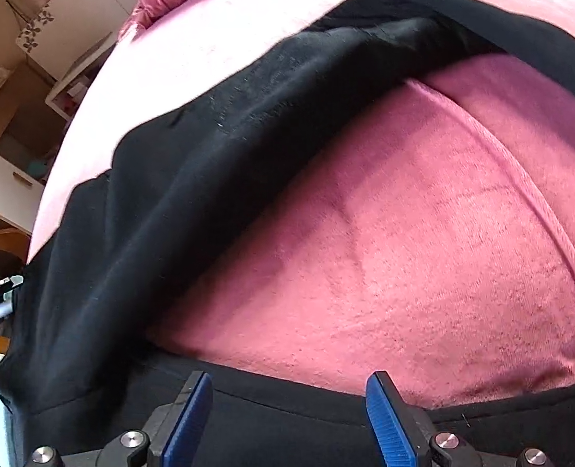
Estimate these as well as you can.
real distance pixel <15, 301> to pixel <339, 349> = 0.378 m
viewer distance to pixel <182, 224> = 0.188 m
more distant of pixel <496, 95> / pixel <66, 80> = pixel <66, 80>
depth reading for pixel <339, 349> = 0.152 m
